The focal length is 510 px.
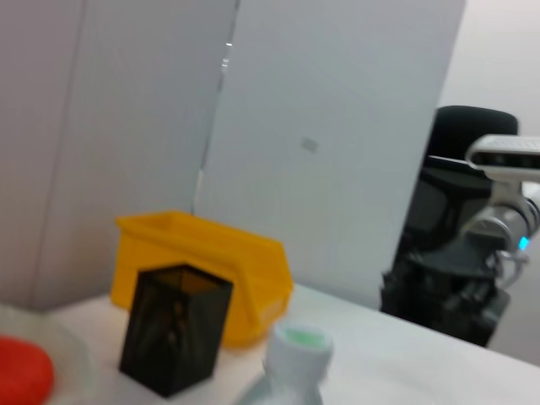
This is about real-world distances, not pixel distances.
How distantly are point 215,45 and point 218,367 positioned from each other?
57.7cm

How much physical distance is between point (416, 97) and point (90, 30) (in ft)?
1.783

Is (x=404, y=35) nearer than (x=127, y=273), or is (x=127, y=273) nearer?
(x=127, y=273)

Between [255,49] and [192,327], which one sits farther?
[255,49]

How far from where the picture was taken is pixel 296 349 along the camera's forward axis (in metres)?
0.251

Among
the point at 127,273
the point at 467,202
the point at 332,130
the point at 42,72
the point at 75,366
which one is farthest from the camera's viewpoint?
the point at 467,202

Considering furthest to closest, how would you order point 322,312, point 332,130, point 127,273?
point 332,130, point 322,312, point 127,273

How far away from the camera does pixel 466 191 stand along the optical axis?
70.26 inches

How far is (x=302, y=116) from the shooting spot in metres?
0.968

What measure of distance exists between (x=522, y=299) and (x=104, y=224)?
204.9 cm

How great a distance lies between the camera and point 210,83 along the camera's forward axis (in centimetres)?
93.4

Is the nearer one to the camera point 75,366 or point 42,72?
point 75,366

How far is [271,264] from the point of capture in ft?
2.387

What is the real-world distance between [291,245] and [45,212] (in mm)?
500

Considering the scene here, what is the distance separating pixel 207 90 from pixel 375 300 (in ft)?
1.618

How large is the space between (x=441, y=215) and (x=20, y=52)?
61.61 inches

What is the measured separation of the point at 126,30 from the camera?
27.19 inches

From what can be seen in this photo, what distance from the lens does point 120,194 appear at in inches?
29.80

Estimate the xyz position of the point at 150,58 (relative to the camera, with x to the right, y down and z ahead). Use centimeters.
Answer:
(-16.5, -21.3, 75.2)

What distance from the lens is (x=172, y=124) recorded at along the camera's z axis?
33.35 inches

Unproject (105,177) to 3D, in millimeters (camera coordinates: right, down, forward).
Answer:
(-220, -37, 713)

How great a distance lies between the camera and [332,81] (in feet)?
3.093

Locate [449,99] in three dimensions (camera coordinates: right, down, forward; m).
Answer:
(0.741, -0.420, 2.078)
